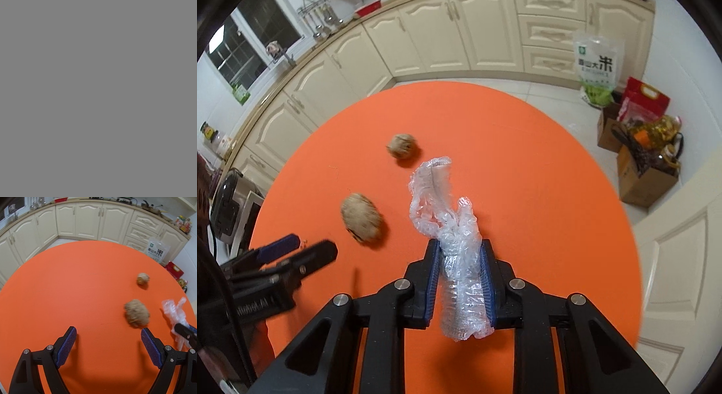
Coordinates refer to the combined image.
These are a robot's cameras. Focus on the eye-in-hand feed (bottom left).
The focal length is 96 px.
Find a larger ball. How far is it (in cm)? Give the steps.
Pixel: (137, 313)
Edge pixels: (126, 320), (147, 308)
Size in pixels = √((147 - 126)² + (320 - 308)²) = 24 px
True size ≈ 4.5 cm
Depth = focal length · true size / size in pixels = 96 · 4.5 / 24 = 18.0 cm
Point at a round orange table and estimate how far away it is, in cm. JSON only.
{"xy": [62, 295], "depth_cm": 18.2}
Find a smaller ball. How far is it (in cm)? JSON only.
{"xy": [143, 278], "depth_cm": 20.3}
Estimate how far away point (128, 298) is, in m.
0.203
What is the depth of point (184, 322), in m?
0.151
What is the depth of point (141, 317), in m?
0.163
